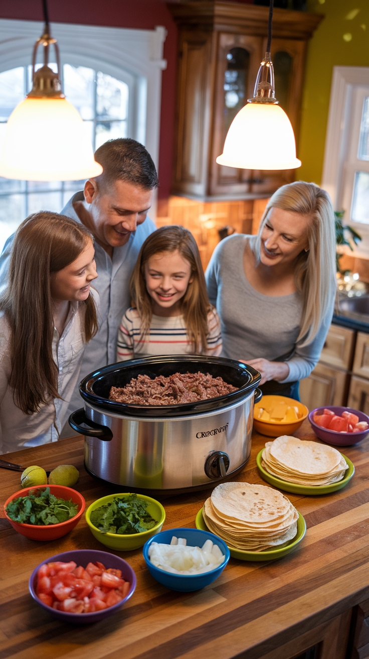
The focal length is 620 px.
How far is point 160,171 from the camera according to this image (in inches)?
154

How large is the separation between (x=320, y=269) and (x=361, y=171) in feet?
7.16

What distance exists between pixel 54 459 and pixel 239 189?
2789 millimetres

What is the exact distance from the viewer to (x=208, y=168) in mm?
3811

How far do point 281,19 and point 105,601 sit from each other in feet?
12.0

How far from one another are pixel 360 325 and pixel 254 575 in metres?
2.28

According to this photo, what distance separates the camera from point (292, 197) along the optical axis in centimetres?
204

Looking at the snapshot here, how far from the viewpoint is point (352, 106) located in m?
3.95

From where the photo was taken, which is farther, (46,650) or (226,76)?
(226,76)

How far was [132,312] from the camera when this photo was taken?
2096 mm

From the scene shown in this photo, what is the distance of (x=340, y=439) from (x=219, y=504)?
56cm

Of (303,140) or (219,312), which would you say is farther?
(303,140)

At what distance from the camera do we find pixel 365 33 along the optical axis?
3.73 m

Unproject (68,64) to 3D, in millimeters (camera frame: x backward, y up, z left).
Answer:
(-3414, 1464, 641)

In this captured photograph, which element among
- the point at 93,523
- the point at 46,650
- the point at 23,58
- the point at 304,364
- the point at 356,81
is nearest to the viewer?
the point at 46,650

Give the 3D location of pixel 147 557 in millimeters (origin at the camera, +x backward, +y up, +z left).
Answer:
(-1224, -451, 73)

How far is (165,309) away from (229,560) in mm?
986

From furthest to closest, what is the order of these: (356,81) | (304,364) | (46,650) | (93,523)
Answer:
(356,81), (304,364), (93,523), (46,650)

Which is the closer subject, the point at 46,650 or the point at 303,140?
the point at 46,650

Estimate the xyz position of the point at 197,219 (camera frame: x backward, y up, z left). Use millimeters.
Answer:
(-4133, 736, -89)

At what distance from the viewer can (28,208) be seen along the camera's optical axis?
3.50 m

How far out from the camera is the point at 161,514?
4.45 ft

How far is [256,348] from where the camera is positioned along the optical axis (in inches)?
88.7
